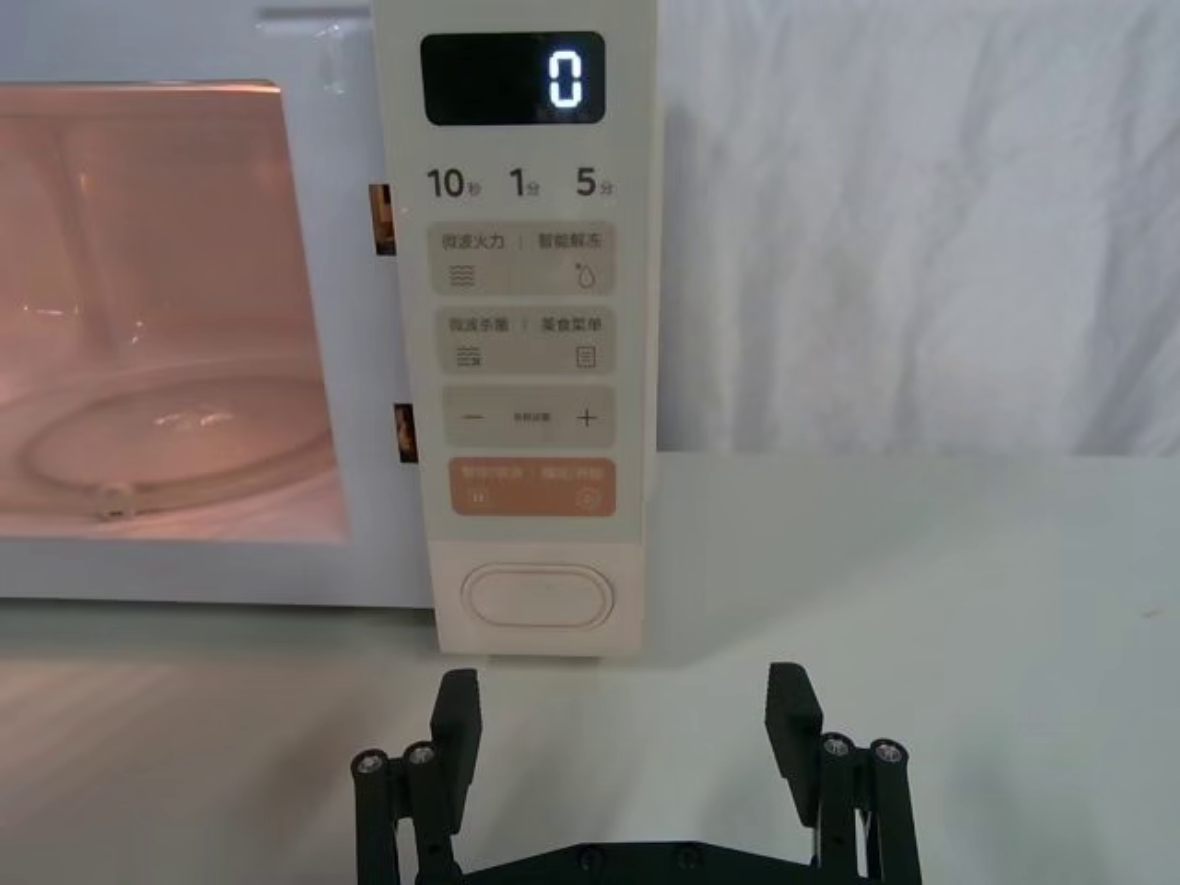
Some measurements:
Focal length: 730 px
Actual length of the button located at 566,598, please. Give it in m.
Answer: 0.057m
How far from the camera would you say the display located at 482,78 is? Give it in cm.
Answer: 20.8cm
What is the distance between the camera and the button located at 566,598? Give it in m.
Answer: 0.276m
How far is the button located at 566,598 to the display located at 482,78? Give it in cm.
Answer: 17.8cm
